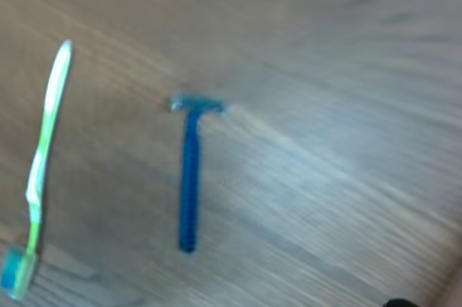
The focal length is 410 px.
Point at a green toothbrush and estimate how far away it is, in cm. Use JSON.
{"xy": [22, 258], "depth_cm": 30.6}
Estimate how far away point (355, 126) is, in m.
0.302
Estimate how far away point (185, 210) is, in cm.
30.2
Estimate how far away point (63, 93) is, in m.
0.304
